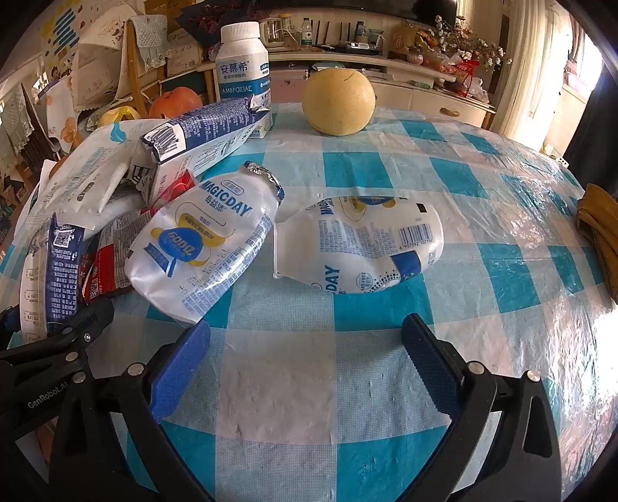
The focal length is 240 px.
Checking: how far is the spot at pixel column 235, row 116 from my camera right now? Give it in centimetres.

17.2

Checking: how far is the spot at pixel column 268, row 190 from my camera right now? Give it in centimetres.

12.7

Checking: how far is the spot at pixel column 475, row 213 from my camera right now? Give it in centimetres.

16.1

